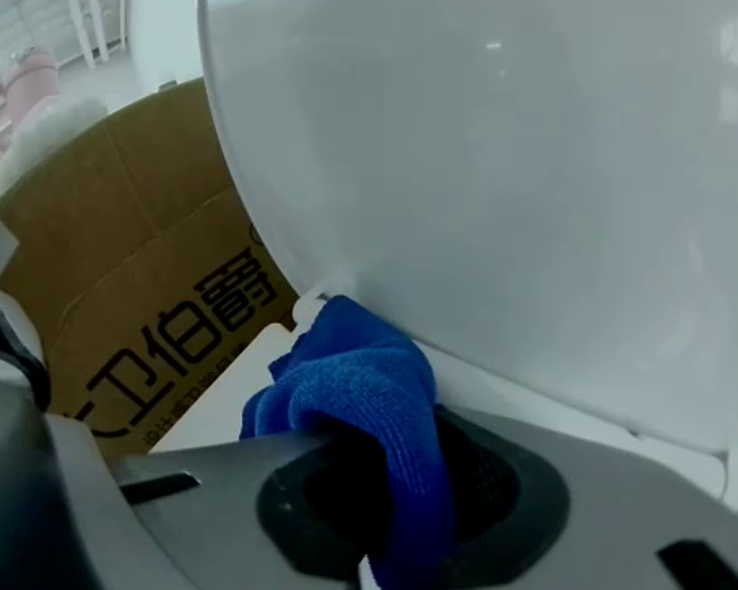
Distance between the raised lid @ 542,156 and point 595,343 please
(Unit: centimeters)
6
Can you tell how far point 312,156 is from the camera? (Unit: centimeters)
10
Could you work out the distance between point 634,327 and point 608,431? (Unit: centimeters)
6
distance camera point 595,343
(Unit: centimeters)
6
